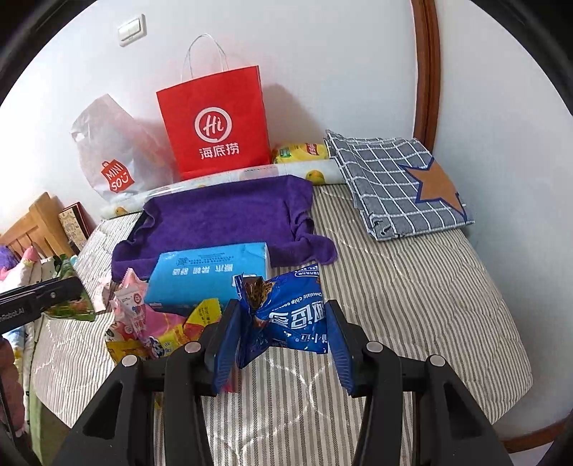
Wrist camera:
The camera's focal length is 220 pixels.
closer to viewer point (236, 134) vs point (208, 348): point (208, 348)
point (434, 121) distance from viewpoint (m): 0.446
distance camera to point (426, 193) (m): 0.380
